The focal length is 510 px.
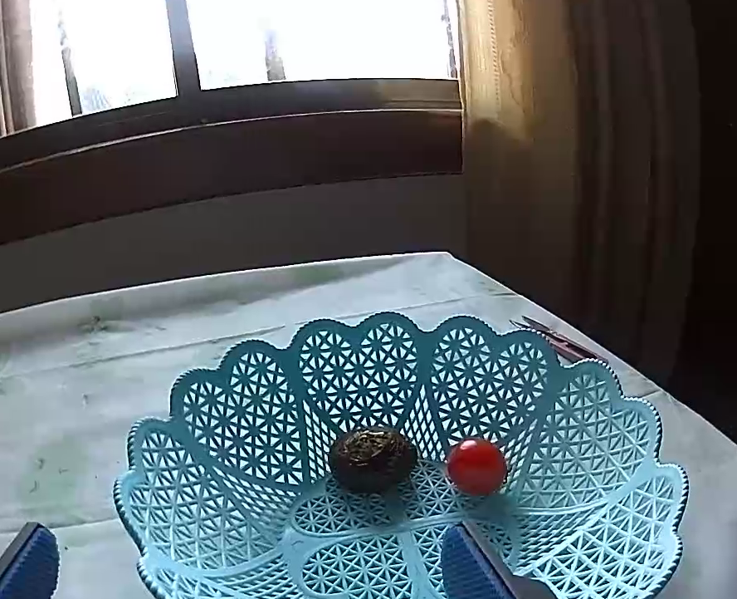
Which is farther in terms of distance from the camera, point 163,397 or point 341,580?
point 163,397

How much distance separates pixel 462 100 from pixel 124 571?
83.0 centimetres

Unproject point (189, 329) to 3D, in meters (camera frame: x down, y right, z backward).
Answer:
(0.024, -0.150, -0.412)

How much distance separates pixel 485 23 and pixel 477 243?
0.398m

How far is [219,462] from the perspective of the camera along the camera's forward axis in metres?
0.213

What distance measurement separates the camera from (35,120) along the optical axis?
1.791 m

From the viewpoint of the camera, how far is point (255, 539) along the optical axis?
0.624 feet

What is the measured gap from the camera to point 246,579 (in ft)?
0.541

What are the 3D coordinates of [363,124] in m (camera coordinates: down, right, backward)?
(-0.288, 0.002, -0.811)

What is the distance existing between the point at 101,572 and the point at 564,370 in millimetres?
237

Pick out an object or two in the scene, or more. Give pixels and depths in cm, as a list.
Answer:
- red tomato [477, 464]: 21.8 cm
- blue lattice basket [251, 510]: 20.4 cm

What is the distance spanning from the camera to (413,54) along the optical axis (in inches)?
36.73

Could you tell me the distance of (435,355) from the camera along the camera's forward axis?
0.279 m

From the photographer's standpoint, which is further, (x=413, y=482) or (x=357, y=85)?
(x=357, y=85)

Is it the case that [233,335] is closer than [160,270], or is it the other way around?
[233,335]

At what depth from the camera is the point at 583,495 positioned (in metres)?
0.197

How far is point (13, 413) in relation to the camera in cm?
29.0

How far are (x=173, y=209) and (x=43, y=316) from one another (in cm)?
34.5
